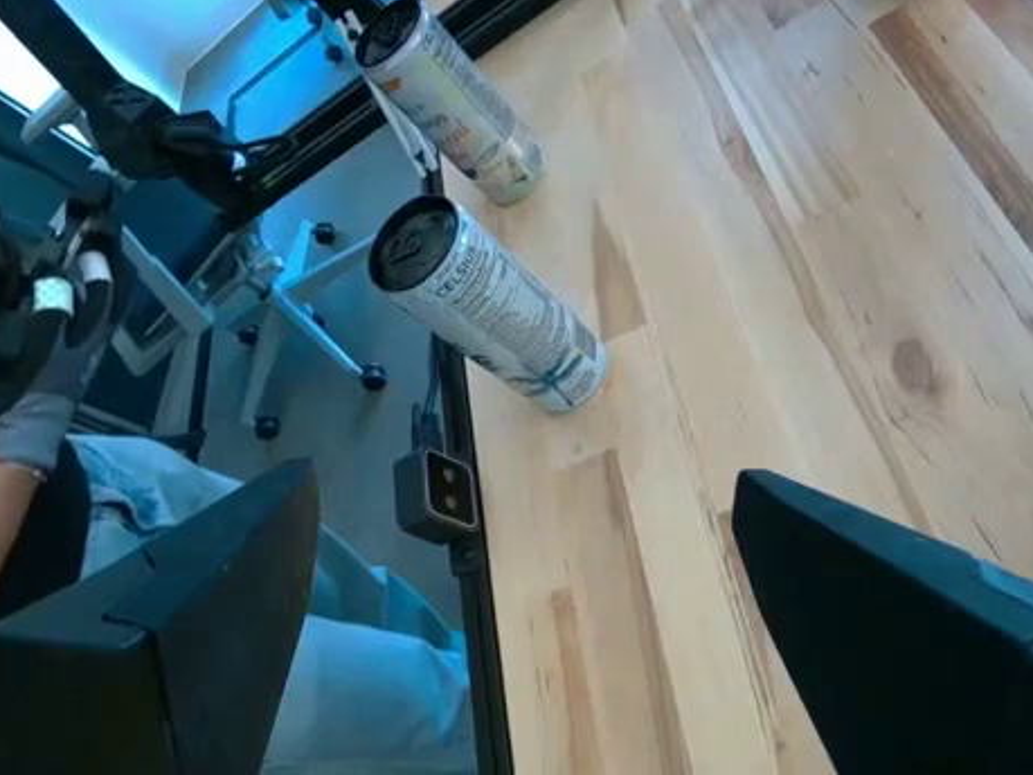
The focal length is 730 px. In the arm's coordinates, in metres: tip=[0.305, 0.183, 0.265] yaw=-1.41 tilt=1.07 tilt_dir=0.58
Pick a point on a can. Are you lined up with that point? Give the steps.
Can: at (444, 269)
Where the gripper would land if lowered straight down: (912, 710)
Offset right in the image ≈ -0.116 m
Offset up in the image ≈ 0.182 m
Image right, in the arm's axes = (cos(yaw), sin(yaw)) = (cos(-1.41), sin(-1.41)) = (0.160, -0.987)
Image up, in the arm's axes = (-sin(yaw), cos(yaw)) = (0.987, 0.160)
Move = offset right · image right + offset up · image up = -0.116 · (0.160, -0.987) + 0.182 · (0.987, 0.160) = (0.161, 0.144) m
New position = tip + move = (0.305, 0.183) + (0.161, 0.144) = (0.466, 0.327) m
Length of the move = √(0.161² + 0.144²) = 0.216 m
Lined up (within 0.02 m)? 0.216 ≥ 0.02, so no
